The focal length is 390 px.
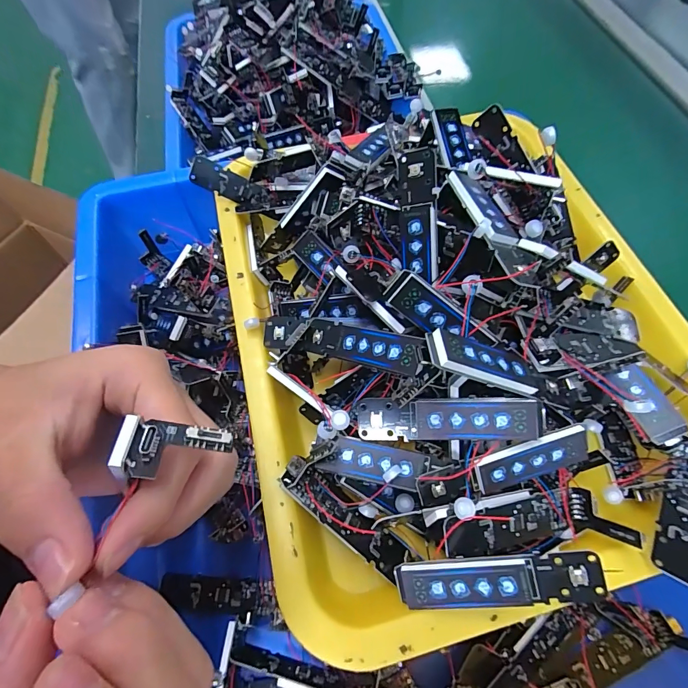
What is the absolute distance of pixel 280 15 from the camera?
360mm

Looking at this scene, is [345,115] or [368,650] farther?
[345,115]

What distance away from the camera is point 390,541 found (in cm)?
19.7

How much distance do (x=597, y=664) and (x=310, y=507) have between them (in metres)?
0.185

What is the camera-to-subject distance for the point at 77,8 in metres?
0.895

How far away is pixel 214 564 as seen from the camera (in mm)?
239

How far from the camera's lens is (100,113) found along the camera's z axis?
1.101m

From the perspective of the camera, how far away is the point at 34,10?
3.037ft

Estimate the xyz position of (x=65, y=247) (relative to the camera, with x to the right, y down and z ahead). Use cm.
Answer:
(-60.7, -21.0, 85.9)

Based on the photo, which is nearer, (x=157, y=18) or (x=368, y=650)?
(x=368, y=650)

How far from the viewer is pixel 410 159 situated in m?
0.187

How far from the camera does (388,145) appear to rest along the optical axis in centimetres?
26.3

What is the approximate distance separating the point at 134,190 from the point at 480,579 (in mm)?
337

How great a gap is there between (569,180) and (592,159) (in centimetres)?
52.1

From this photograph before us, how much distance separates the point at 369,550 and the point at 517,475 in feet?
0.254

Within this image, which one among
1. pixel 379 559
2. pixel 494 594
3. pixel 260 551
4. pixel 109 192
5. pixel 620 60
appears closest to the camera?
pixel 494 594

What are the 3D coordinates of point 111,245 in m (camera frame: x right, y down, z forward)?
(-0.192, -0.081, 0.325)

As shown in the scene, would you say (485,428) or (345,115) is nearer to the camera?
(485,428)

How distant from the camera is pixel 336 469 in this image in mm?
185

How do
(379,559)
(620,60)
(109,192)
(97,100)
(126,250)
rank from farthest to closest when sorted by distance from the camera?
(97,100) > (620,60) > (126,250) > (109,192) > (379,559)

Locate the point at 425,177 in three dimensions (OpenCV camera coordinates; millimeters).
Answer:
(39, -79, 188)

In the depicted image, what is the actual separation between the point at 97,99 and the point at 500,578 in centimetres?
139.3

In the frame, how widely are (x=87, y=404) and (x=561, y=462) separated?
0.195 metres
